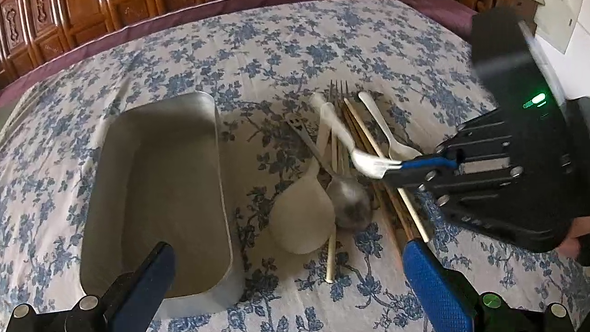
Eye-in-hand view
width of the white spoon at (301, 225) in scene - 5.9 centimetres
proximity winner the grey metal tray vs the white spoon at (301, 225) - The white spoon
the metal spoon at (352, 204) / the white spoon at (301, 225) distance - 5.3 centimetres
